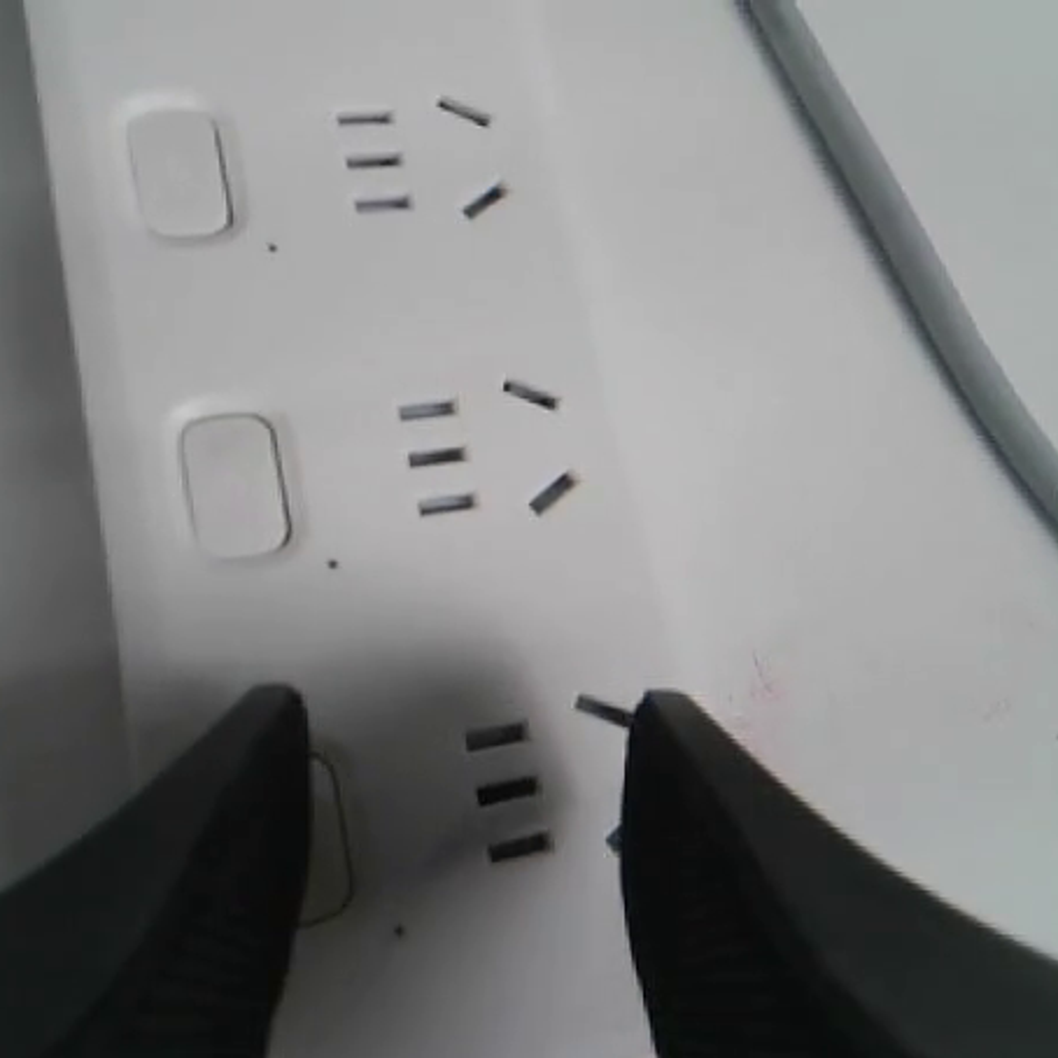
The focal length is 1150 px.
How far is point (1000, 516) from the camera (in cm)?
20.1
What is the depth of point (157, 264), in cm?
14.1
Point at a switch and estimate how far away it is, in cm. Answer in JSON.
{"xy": [327, 847], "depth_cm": 13.0}
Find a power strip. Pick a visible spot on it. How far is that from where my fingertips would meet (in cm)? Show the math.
Where the fingertips would meet: at (467, 832), depth ≈ 12.0 cm
Power strip: at (411, 586), depth ≈ 14.0 cm
Ahead = object depth - fingertip depth = 14.0 - 12.0 = 2.0 cm
Right of the fingertips ≈ -0.7 cm
Down from the fingertips ≈ -2.4 cm
Straight-line distance = sqrt(ahead^2 + right^2 + down^2) = sqrt(2.0^2 + (-0.7)^2 + (-2.4)^2) = 3.2 cm
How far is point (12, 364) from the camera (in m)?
0.162
